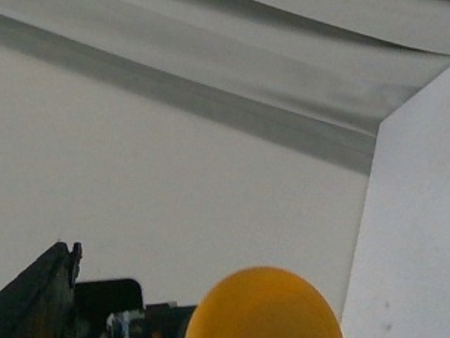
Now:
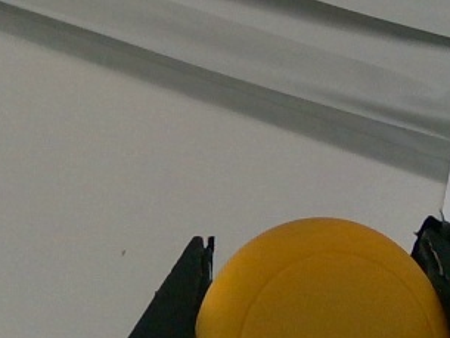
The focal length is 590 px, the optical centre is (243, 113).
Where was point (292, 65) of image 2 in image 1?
[227, 62]
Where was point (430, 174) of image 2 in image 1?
[355, 167]
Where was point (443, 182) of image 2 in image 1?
[366, 174]
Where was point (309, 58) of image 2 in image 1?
[242, 55]
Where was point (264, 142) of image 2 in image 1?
[200, 135]
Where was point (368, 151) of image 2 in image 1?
[298, 145]
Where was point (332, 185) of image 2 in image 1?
[264, 176]
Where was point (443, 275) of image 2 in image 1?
on the gripper
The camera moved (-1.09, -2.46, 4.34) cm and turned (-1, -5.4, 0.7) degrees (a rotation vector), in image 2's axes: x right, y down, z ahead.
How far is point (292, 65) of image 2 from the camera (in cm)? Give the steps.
In image 1: (227, 62)
Lens distortion: small
Corrected for the turn = (227, 62) rotated by (1, 5.4, -0.7) degrees = (282, 51)
Disparity in y = 51 - 65 = -14 px
Pixels from centre = 51 - 113 = -62 px
Depth = (focal length * move down - pixels from centre * move ahead) / disparity = (590 * (-2.46) - (-62) * 4.34) / (-14) = (-1451.4 - (-269.08)) / (-14) = -1182.32 / (-14) = 84.5 cm
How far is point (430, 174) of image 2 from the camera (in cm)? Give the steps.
In image 1: (355, 167)
Lens distortion: small
Corrected for the turn = (355, 167) rotated by (1, 5.4, -0.7) degrees = (414, 156)
Disparity in y = 156 - 174 = -18 px
Pixels from centre = 156 - 113 = 43 px
Depth = (focal length * move down - pixels from centre * move ahead) / disparity = (590 * (-2.46) - 43 * 4.34) / (-18) = (-1451.4 - 186.62) / (-18) = -1638.02 / (-18) = 91.0 cm
